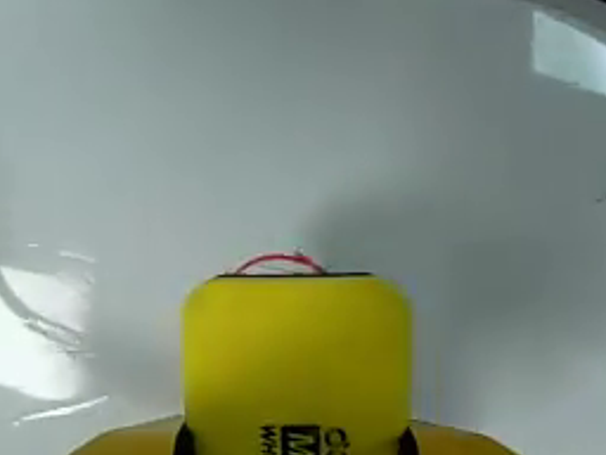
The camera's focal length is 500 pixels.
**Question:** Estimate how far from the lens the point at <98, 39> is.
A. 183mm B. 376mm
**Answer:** A.

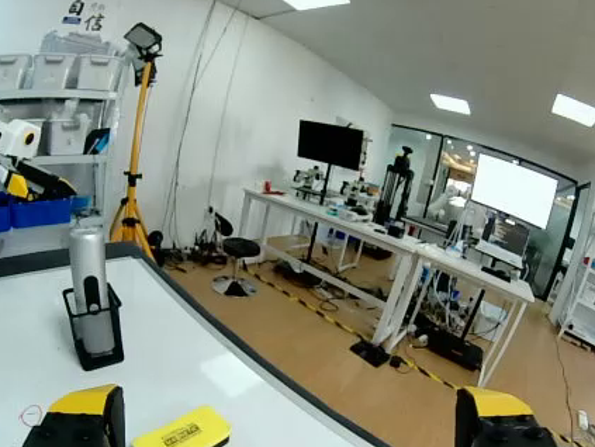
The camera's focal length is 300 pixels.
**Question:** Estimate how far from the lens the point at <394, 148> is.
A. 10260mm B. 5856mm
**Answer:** B.

